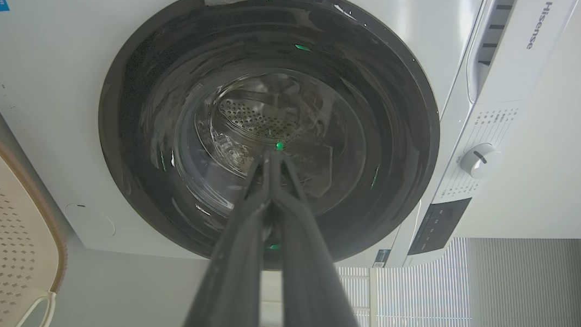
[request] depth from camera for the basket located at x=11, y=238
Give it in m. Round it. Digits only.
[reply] 0.41
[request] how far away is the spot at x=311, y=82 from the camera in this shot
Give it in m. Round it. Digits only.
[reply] 0.37
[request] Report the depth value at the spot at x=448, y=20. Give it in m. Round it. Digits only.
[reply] 0.31
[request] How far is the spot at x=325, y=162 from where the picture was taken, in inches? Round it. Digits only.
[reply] 19
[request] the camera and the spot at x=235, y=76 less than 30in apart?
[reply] Yes.
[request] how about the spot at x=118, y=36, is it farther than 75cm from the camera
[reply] No.
